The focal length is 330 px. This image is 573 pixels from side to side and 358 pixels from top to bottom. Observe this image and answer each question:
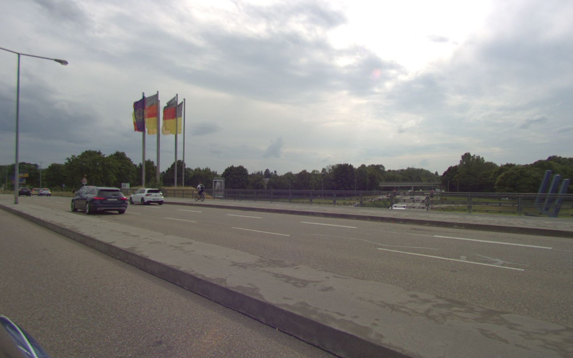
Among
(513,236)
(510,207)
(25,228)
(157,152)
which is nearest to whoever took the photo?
(513,236)

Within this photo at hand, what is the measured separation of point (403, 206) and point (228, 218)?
10317 millimetres

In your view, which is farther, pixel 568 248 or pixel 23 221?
pixel 23 221

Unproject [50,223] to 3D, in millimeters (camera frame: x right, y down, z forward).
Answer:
(-7941, 1466, 11165)

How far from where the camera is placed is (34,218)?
12.9 meters

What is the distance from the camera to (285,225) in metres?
13.7

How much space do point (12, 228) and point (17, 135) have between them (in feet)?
47.6

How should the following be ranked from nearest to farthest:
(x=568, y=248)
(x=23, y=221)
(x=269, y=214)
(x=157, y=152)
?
(x=568, y=248), (x=23, y=221), (x=269, y=214), (x=157, y=152)

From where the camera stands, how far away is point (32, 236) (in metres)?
9.73

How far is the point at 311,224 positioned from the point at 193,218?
21.5ft

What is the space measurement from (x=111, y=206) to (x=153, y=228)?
216 inches

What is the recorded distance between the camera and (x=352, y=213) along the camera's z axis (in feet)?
60.1

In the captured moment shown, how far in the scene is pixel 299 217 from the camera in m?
18.1

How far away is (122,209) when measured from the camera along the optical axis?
16200 millimetres

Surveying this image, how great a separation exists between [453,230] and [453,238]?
8.20 feet

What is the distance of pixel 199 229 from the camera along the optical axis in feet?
38.5

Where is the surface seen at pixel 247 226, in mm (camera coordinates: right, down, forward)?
(-1561, 1844, 13095)

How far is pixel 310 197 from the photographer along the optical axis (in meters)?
24.8

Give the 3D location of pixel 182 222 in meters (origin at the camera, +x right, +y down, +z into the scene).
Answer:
(-4.52, 1.84, 14.35)

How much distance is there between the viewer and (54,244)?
327 inches

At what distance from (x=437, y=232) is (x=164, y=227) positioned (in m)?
10.1

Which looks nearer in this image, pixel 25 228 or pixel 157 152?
pixel 25 228
